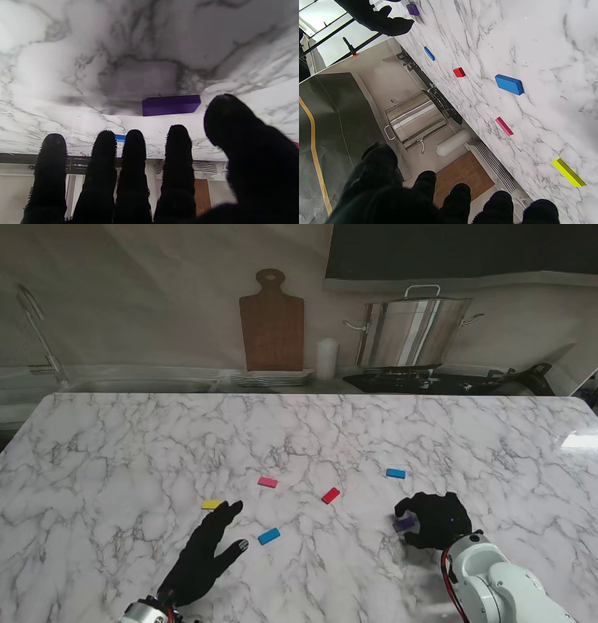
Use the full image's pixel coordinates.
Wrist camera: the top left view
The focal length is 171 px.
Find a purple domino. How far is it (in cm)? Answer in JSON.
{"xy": [170, 104], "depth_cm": 13.0}
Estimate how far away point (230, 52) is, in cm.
8.4
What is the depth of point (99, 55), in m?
0.088
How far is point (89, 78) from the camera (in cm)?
10.8
